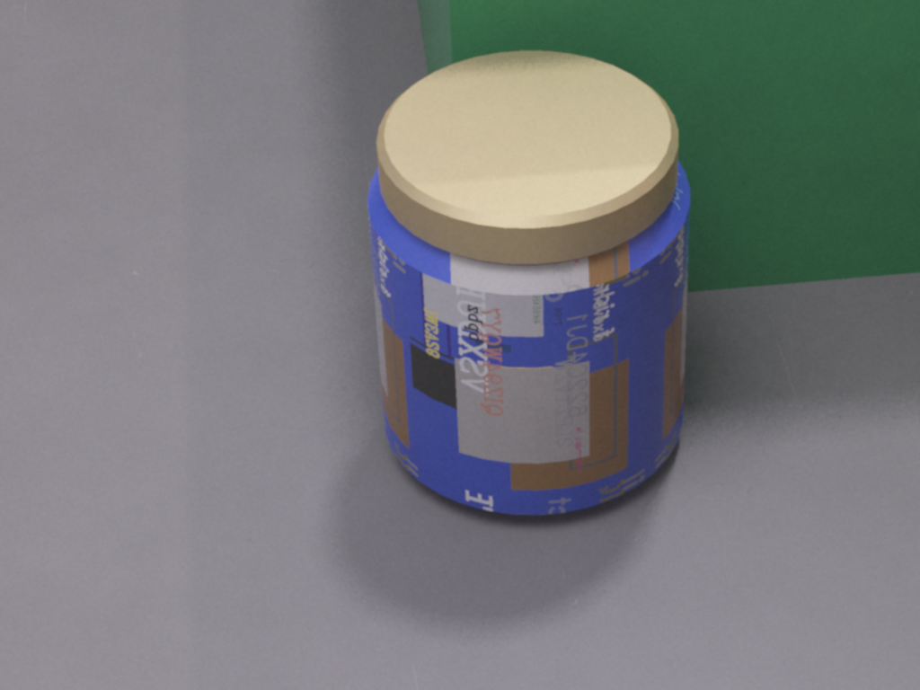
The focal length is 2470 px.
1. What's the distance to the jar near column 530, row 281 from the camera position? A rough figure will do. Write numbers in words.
sixty centimetres
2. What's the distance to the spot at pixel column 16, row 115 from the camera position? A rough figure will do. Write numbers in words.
eighty-one centimetres
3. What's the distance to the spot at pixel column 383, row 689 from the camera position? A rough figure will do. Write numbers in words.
sixty-one centimetres
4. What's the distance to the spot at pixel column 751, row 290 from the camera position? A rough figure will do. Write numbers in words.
seventy-three centimetres
